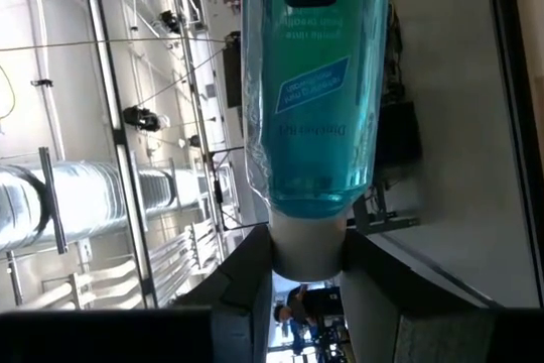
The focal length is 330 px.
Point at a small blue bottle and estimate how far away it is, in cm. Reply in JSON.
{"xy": [314, 39], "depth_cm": 7.4}
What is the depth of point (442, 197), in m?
2.34
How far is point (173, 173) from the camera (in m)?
4.20
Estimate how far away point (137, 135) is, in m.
3.74
